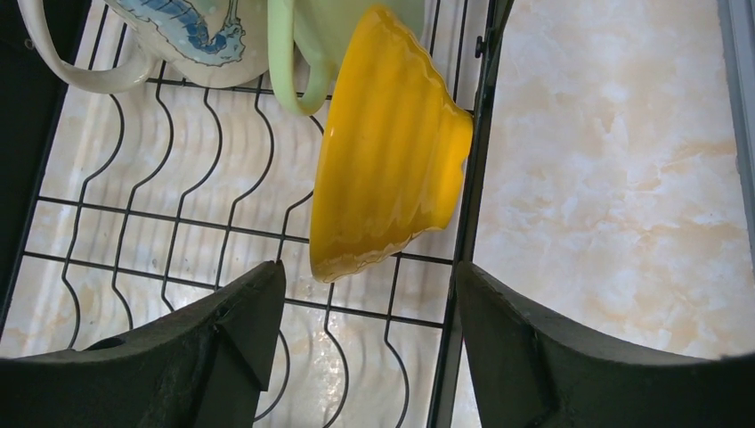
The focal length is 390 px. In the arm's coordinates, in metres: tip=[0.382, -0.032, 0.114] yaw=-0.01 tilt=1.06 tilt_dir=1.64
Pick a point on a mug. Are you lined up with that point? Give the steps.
Mug: at (206, 35)
Going straight down, the gripper lands at: (371, 271)
Gap right in the picture ≈ -0.088 m
Gap up in the picture ≈ 0.121 m
Picture right, in the arm's axes = (cos(yaw), sin(yaw)) = (cos(-0.01), sin(-0.01)) = (1.000, -0.010)
Picture up, in the arm's axes = (-sin(yaw), cos(yaw)) = (0.010, 1.000)
Move = gap right × picture right + gap up × picture up = -0.088 × (1.000, -0.010) + 0.121 × (0.010, 1.000) = (-0.087, 0.122) m
New position = tip + move = (0.382, -0.032) + (-0.087, 0.122) = (0.295, 0.090) m
Distance to move = √((-0.087)² + 0.122²) = 0.150 m
Lined up (within 0.02 m)? 0.150 ≥ 0.02, so no
